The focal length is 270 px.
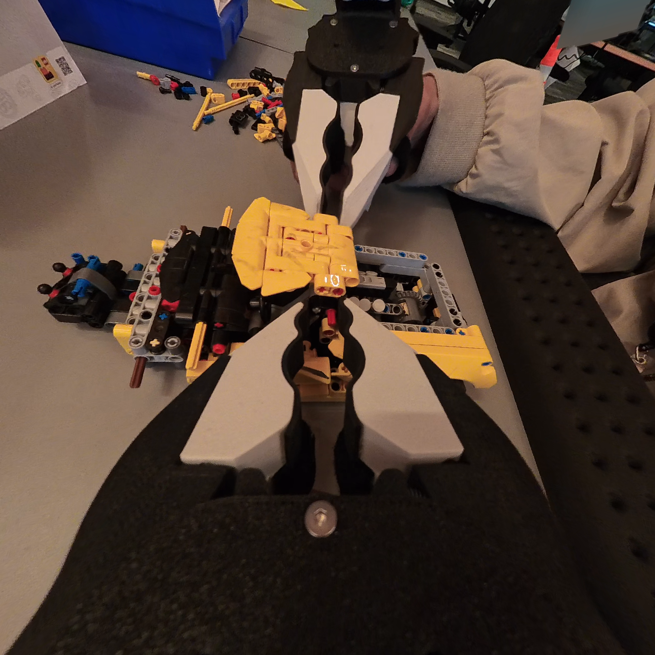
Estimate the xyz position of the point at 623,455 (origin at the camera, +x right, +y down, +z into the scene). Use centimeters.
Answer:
(18.6, 8.1, 17.3)

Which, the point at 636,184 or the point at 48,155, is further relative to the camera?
the point at 636,184

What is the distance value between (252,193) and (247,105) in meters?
0.16

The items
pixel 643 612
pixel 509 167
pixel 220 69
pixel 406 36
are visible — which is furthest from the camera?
pixel 220 69

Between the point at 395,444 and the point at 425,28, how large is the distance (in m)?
1.62

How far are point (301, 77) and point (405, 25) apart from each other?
7.7 cm

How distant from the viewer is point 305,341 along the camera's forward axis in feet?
0.49

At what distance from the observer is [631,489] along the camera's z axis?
0.532 ft

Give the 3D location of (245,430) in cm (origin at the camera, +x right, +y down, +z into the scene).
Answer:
(-2.1, 2.6, 7.0)

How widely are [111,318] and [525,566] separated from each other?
7.94 inches

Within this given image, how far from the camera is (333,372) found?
145 millimetres

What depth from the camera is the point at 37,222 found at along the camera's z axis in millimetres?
191

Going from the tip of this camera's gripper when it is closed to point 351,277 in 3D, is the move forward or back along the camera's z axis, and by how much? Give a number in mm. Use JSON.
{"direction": "back", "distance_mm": 18}

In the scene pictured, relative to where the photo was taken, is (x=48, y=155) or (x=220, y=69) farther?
(x=220, y=69)

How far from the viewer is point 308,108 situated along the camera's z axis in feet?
0.59

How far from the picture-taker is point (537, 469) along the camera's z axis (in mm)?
181

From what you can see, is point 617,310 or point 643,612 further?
point 617,310

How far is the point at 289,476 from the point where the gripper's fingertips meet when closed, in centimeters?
9.6

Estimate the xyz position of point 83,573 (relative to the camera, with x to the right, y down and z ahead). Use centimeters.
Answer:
(-4.1, 4.1, 4.6)

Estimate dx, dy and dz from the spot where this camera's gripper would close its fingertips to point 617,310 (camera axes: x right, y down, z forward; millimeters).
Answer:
(293, -2, 125)

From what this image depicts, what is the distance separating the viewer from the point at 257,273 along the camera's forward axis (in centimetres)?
12.6

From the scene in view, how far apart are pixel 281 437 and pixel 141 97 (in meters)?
0.41

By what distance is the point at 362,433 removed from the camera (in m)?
0.07

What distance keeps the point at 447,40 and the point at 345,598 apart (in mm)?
1684

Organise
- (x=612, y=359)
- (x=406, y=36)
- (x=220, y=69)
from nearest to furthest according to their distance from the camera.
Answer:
1. (x=406, y=36)
2. (x=612, y=359)
3. (x=220, y=69)

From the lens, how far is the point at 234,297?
0.457 ft

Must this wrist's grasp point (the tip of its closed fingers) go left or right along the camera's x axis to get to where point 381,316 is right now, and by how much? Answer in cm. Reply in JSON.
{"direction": "right", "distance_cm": 3.4}
